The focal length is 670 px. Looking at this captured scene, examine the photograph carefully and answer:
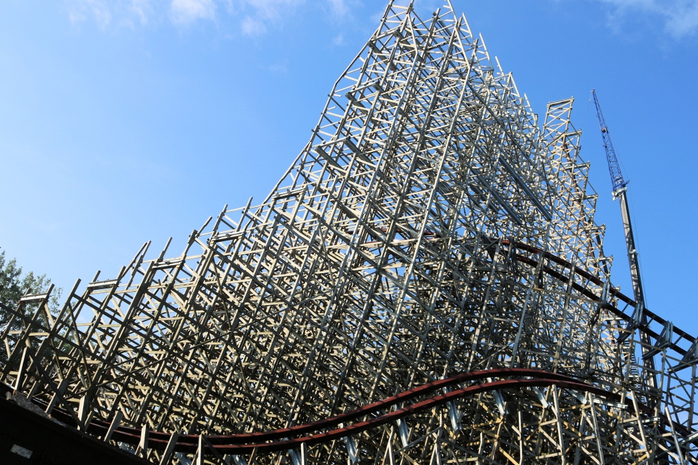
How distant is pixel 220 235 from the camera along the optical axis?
16102 mm

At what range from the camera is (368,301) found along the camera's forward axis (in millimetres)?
14345

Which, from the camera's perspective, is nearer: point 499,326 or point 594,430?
point 594,430

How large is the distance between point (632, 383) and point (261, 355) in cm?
938

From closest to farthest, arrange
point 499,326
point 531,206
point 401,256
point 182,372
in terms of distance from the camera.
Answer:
point 182,372 → point 401,256 → point 499,326 → point 531,206

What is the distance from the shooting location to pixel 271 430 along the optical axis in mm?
12123

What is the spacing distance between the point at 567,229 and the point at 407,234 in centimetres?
1200

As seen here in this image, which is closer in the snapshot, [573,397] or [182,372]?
[182,372]

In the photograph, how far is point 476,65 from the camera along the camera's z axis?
21.1 m

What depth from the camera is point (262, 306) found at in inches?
552

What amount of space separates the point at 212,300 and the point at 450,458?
6388 millimetres

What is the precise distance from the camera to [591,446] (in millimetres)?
17992

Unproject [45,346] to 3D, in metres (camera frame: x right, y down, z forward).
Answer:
(-5.35, 2.00, 11.83)

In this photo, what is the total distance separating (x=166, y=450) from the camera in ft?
33.0

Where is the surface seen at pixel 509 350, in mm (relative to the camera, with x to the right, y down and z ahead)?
(4225, 3103, 17575)

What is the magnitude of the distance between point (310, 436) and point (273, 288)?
4054 millimetres

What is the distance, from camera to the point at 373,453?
15.3 meters

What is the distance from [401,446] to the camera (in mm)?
14176

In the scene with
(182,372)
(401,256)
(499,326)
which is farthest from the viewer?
(499,326)

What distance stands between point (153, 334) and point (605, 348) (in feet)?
61.9

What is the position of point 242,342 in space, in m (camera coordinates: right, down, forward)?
(-2.14, 2.20, 13.40)

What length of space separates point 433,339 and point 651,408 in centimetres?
547

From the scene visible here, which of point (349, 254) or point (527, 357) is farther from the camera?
point (527, 357)
